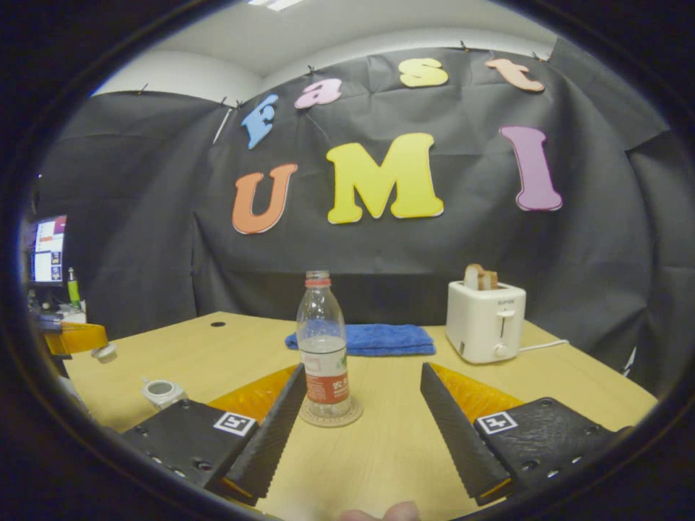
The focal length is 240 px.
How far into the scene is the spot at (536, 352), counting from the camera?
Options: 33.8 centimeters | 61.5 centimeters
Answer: 33.8 centimeters
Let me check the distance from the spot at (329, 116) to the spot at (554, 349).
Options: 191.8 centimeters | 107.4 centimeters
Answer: 107.4 centimeters
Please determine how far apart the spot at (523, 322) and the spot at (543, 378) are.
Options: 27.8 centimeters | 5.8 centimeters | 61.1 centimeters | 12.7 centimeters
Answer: 12.7 centimeters
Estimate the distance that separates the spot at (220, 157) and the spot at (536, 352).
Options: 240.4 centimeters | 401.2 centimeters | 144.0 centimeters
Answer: 144.0 centimeters
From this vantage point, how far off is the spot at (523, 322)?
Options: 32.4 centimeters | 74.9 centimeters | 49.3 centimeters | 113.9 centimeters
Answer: 32.4 centimeters
